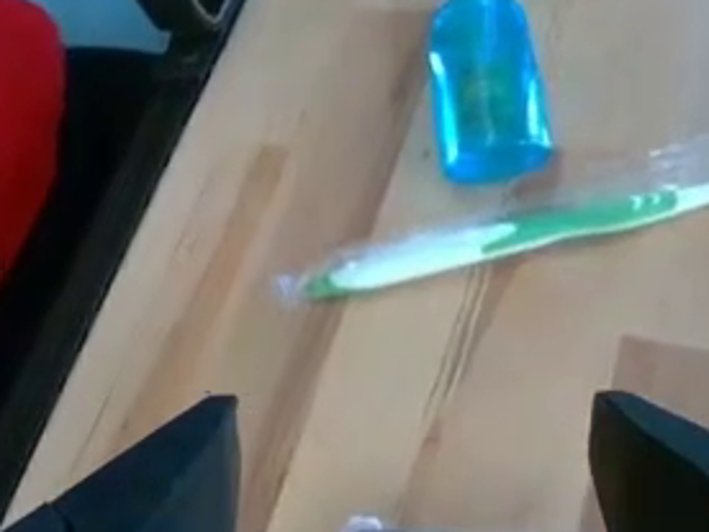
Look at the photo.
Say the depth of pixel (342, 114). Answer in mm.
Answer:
316 mm
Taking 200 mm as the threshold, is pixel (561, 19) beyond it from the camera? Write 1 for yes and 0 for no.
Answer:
1
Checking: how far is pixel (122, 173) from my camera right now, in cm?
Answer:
33.5 cm
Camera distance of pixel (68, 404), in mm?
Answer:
291 mm
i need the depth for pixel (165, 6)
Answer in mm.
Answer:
331 mm
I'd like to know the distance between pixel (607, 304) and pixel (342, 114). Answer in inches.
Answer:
4.9 in
